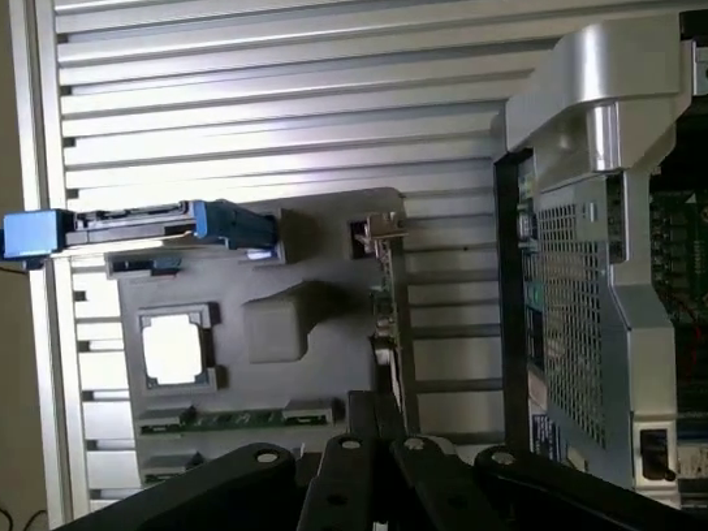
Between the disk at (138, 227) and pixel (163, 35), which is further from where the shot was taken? pixel (163, 35)
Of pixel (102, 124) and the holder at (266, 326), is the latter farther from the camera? no
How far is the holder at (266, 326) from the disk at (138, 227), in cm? 7.2 cm
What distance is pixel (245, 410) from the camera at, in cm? 37.6 cm
